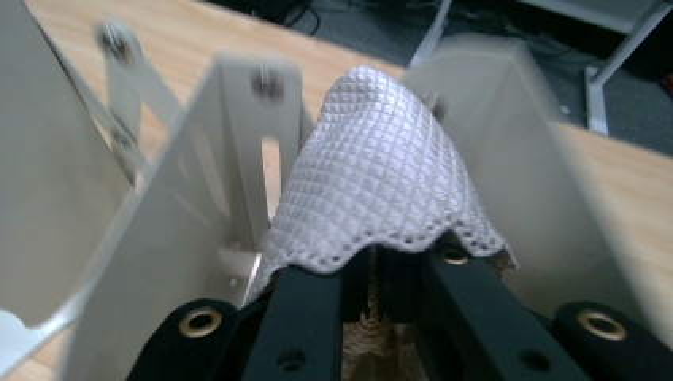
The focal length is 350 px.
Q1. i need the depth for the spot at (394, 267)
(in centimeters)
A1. Approx. 7.8 cm

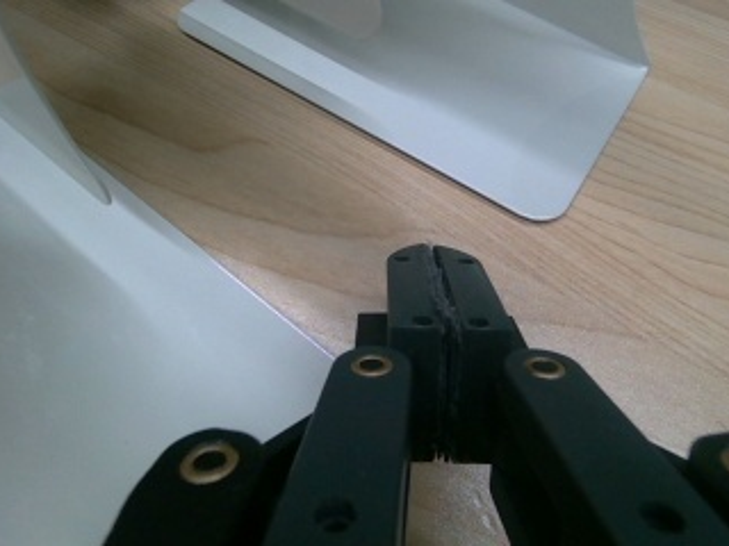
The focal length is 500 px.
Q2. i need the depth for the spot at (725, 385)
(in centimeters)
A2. Approx. 10.8 cm

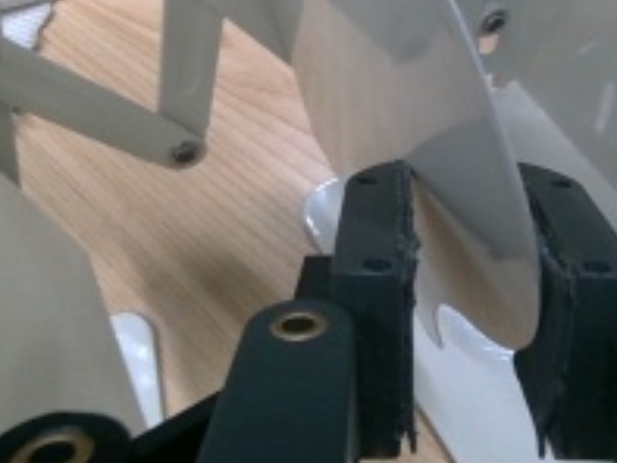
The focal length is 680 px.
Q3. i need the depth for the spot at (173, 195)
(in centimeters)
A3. Approx. 22.9 cm

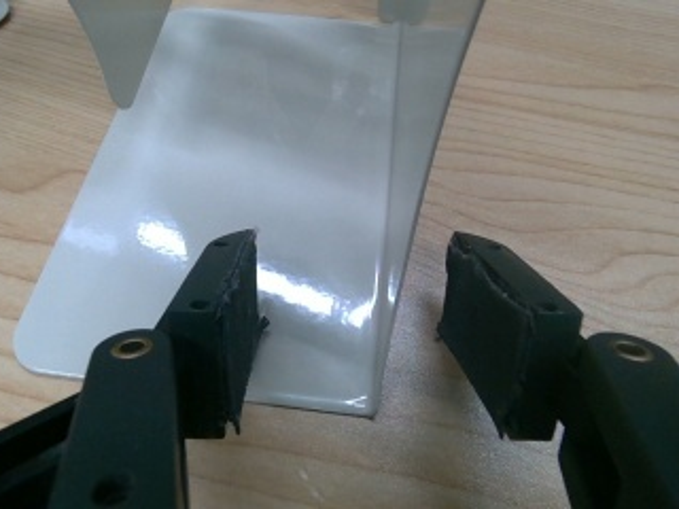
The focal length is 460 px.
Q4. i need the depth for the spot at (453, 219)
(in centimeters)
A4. Approx. 12.7 cm

